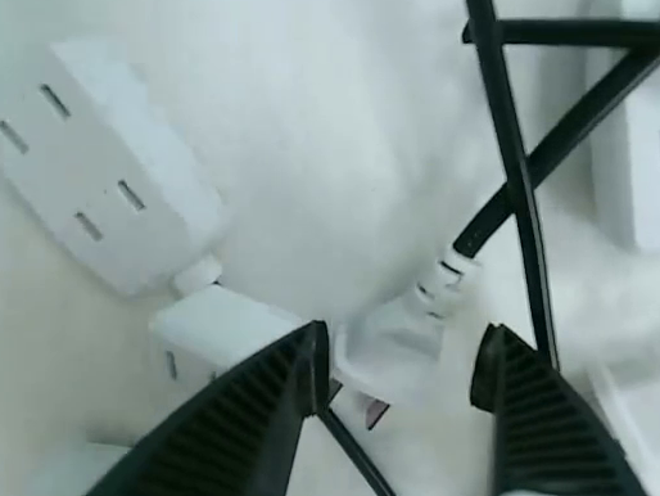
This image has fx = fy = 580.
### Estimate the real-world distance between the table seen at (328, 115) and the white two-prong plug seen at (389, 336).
Estimated: 5.2 centimetres.

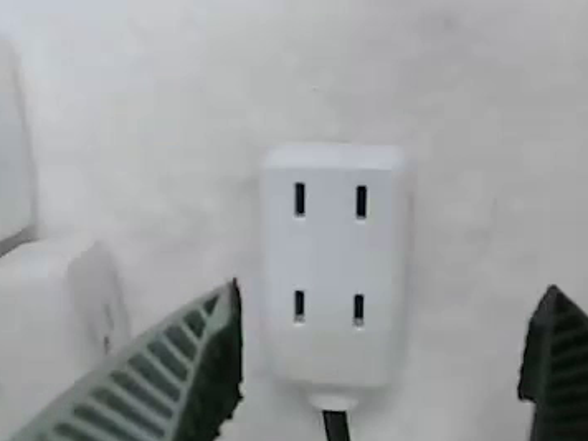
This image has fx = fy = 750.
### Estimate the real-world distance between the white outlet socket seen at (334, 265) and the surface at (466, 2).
Estimated: 5.3 centimetres.

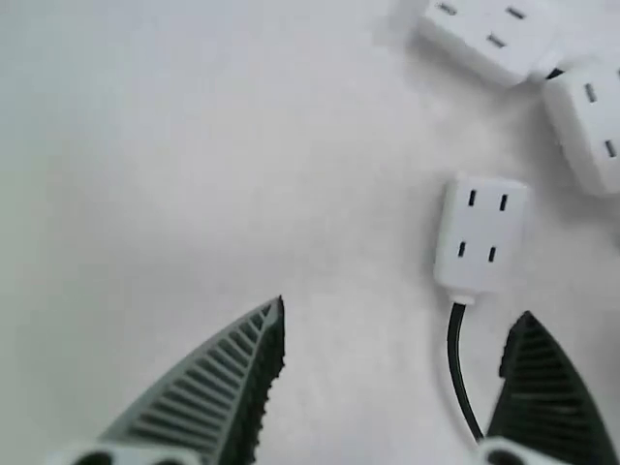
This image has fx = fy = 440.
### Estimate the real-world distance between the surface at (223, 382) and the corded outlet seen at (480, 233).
Estimated: 12.3 centimetres.

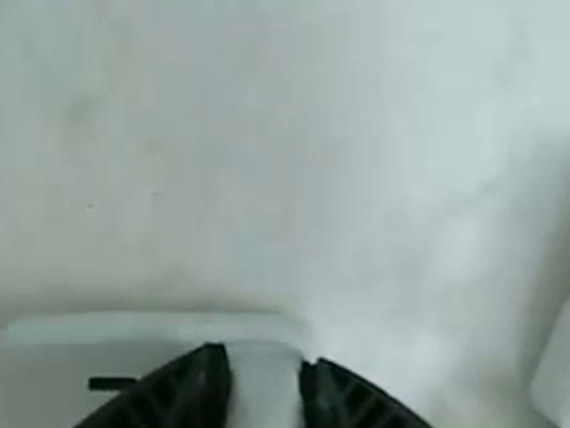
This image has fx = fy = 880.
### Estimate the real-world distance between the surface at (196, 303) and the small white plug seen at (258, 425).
Estimated: 3.4 centimetres.

